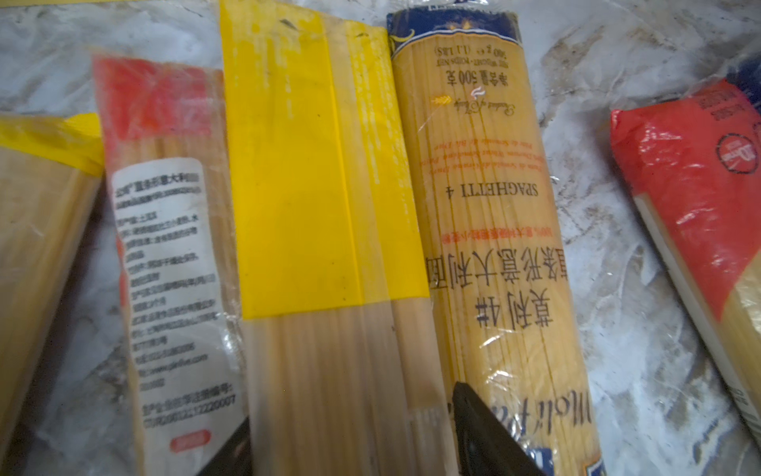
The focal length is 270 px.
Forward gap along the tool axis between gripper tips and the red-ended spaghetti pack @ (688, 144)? About 0.079 meters.
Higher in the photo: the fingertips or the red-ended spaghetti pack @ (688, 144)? The red-ended spaghetti pack @ (688, 144).
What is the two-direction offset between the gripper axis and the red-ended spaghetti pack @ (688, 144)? Right 0.159 meters, up 0.072 meters.
